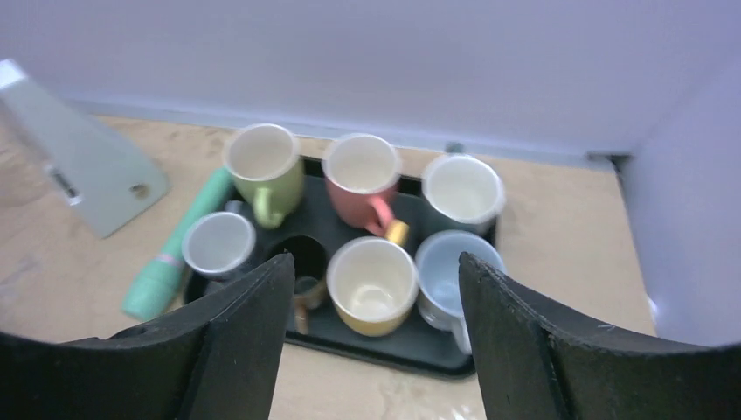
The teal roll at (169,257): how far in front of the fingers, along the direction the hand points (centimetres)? 17.4 centimetres more.
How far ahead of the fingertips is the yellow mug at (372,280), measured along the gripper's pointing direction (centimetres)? Approx. 14.7 centimetres.
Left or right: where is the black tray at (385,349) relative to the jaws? That's right.
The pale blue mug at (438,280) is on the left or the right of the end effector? Right for the pale blue mug at (438,280).
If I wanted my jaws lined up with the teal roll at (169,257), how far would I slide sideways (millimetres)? About 231 millimetres left.
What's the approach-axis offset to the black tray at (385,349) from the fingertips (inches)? Roughly 3.7 inches.
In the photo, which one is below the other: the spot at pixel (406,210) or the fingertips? In the photo, the fingertips are below the spot at pixel (406,210).
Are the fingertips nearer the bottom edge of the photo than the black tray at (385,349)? No.
